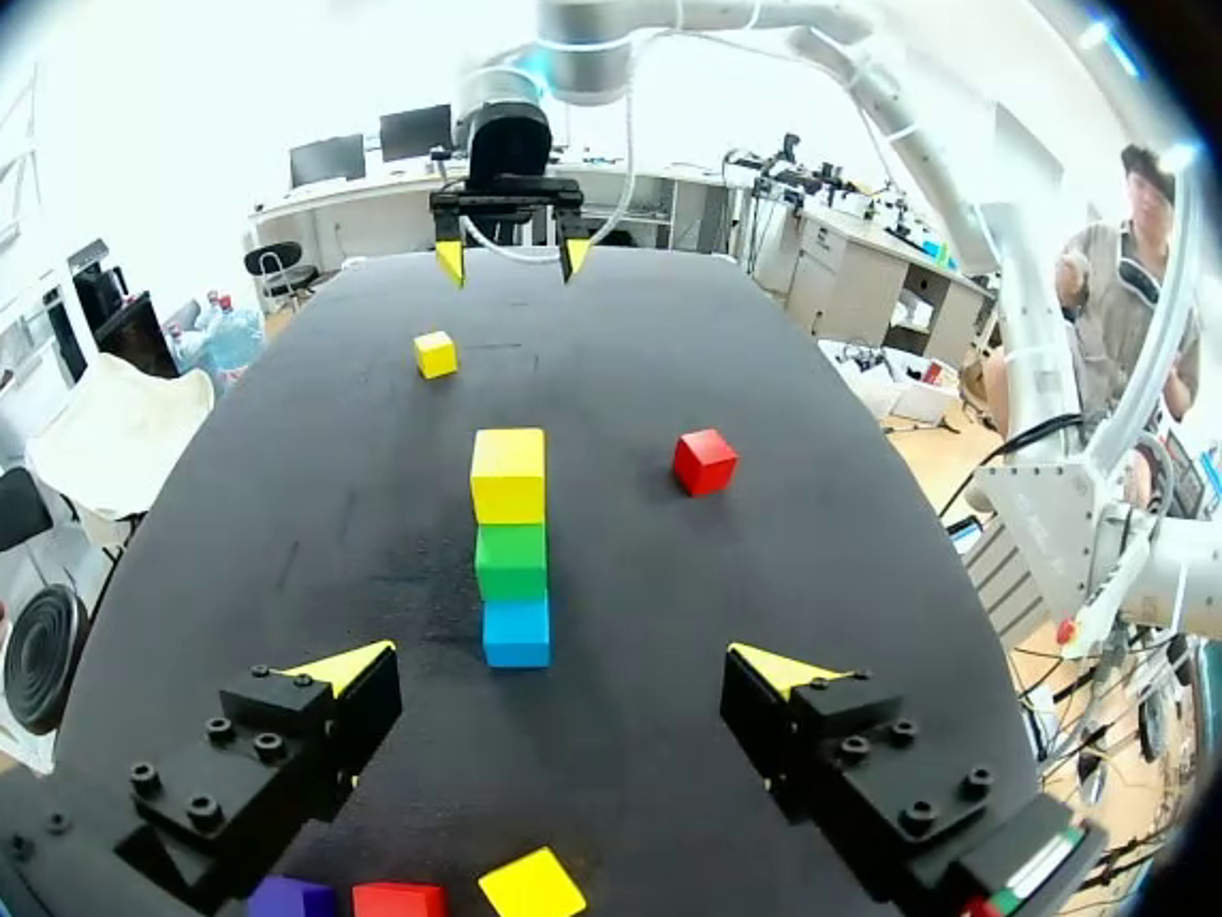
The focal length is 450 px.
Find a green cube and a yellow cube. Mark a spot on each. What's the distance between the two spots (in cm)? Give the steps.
Green cube: pixel (511, 552), depth ≈ 19.5 cm
Yellow cube: pixel (507, 456), depth ≈ 19.5 cm
Offset in the image plane ≈ 4.2 cm
Depth offset = 19.5 - 19.5 = 0.0 cm
Straight-line distance = √(offset in the image plane² + depth offset²) = √(4.2² + 0.0²) = 4.2 cm
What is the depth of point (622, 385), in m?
0.390
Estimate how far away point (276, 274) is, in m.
1.690
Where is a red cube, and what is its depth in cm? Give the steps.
Location: (701, 460)
Edge pixels: (705, 430), (705, 492)
Span in the image = 492 - 430 = 62 px
True span ≈ 4.2 cm
Depth = focal length × true span / span in the image = 450 × 4.2 / 62 = 30.5 cm
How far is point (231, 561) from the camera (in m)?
0.247
